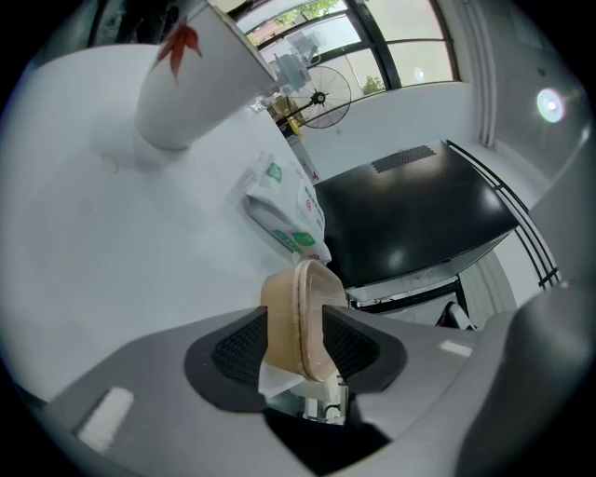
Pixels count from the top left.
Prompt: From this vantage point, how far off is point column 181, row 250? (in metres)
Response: Maybe 0.08 m.

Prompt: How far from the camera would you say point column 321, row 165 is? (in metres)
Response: Roughly 2.39 m.

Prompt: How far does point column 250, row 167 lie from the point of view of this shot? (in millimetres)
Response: Close to 186 mm.

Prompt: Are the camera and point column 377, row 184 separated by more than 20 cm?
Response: Yes

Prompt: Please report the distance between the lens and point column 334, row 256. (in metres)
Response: It's 0.31 m away.

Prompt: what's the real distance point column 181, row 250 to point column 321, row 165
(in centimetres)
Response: Somewhere around 273 cm.

